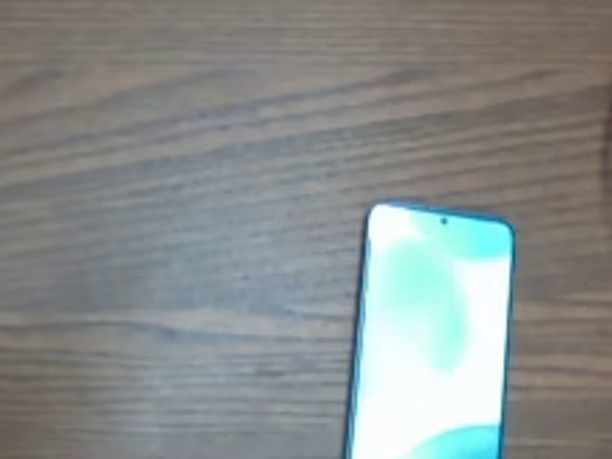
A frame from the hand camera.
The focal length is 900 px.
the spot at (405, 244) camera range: 45 centimetres
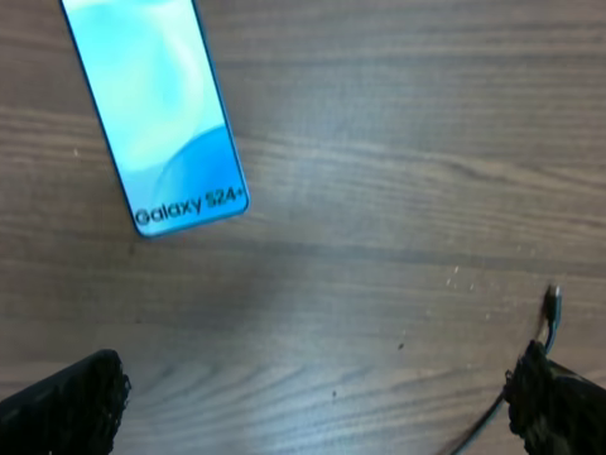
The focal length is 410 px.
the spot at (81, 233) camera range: 27 centimetres
